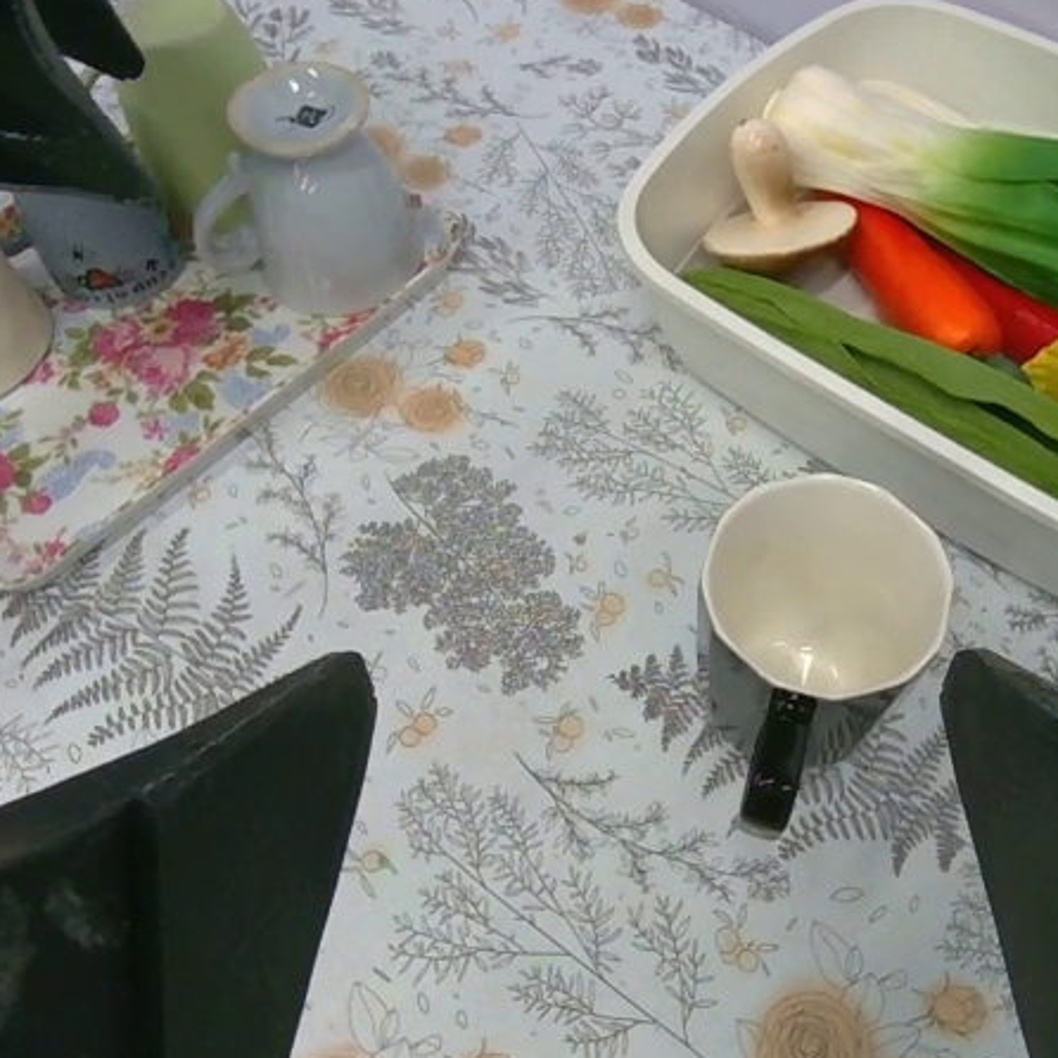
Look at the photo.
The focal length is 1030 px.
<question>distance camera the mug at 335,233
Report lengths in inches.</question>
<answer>19.6 in</answer>
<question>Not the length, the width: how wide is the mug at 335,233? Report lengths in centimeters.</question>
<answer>10.6 cm</answer>
